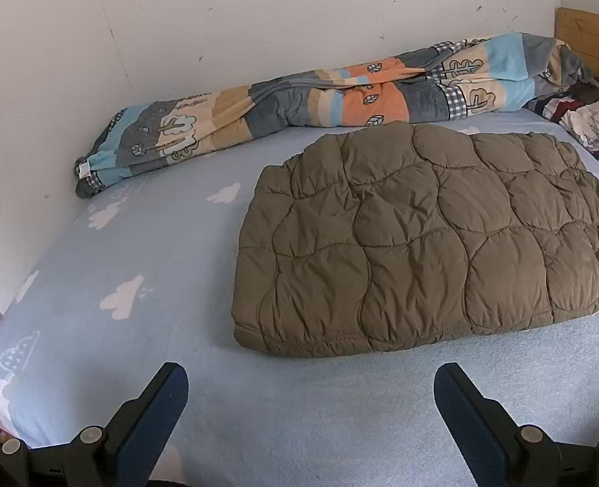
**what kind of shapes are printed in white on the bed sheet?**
cloud-like shapes

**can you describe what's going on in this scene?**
a gripper is reaching over a bed covered with a light blue sheet. a puffy brown quilted item lies on the bed, and a colorful printed blanket is bunched up along the white wall behind it. some other patterned fabric is partly visible at the right edge.

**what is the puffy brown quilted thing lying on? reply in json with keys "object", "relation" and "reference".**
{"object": "puffy brown quilted thing", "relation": "on", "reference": "bed"}

**Range to the rolled patchwork-print comforter at [325, 98]?**
Close to 83 cm.

